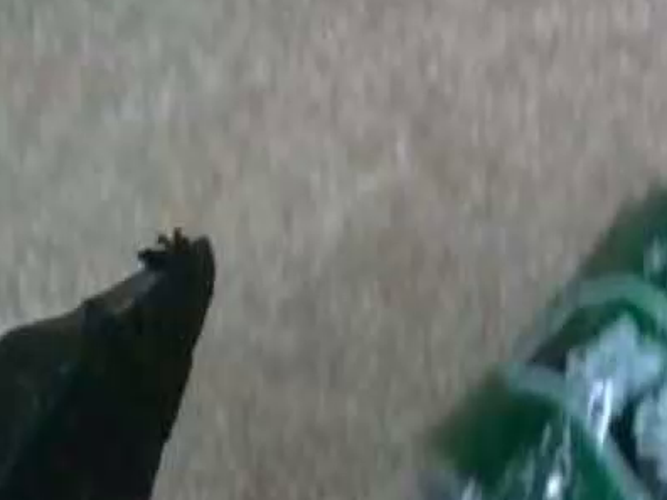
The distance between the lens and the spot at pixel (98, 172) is 190 millimeters.
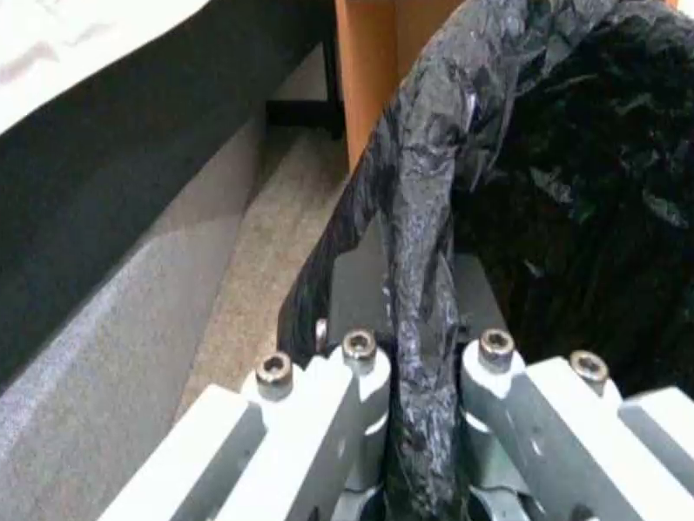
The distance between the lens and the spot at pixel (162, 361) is 457 millimeters.
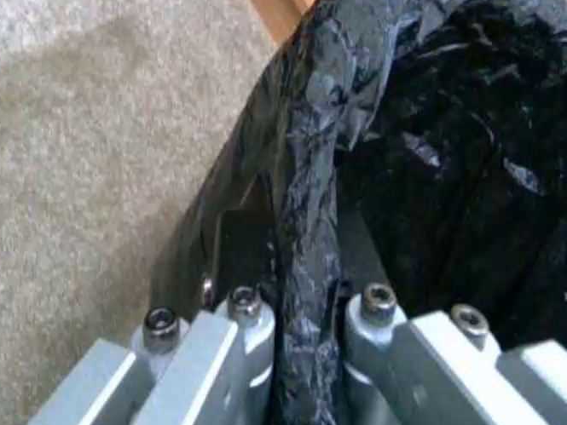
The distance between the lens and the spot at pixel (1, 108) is 298 millimeters.
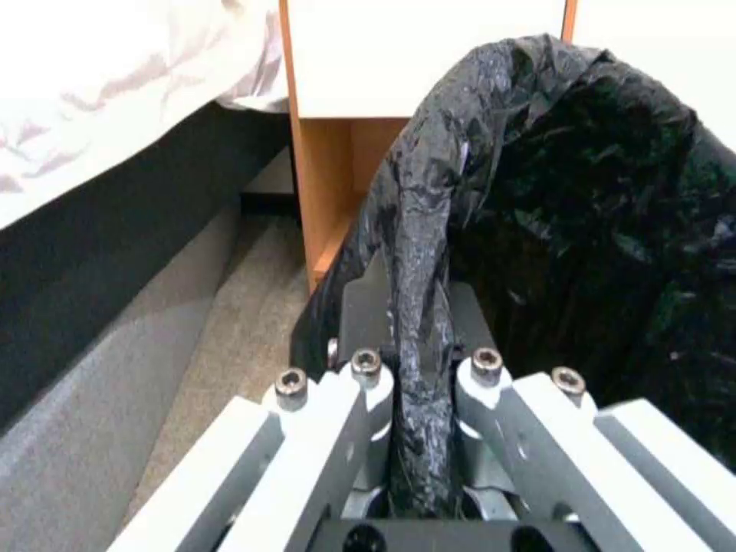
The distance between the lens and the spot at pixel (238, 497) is 71 millimeters.
